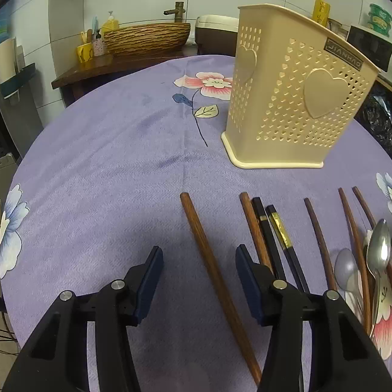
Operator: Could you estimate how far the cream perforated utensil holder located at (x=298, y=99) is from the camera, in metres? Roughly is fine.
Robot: 0.12
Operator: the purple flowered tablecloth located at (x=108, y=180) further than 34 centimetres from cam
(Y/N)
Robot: N.
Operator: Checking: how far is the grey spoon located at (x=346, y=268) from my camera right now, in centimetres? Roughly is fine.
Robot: 11
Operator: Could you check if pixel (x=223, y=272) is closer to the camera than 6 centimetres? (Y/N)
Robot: N.
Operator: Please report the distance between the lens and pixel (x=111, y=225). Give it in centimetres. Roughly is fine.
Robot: 13
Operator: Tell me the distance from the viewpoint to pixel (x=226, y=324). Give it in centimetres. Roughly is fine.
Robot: 10
